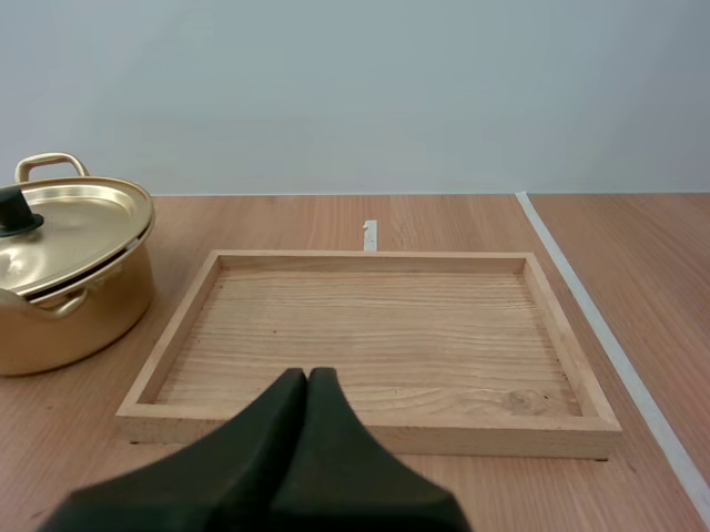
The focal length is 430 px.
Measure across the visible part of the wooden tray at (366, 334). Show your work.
Real span: about 25.9 cm
Opposite edges: (156, 344), (584, 357)
Span in pixels = sqrt((584 - 156)^2 + (357 - 344)^2) = 428 px
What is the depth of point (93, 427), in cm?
24.9
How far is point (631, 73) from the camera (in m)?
0.394
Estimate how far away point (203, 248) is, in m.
0.402
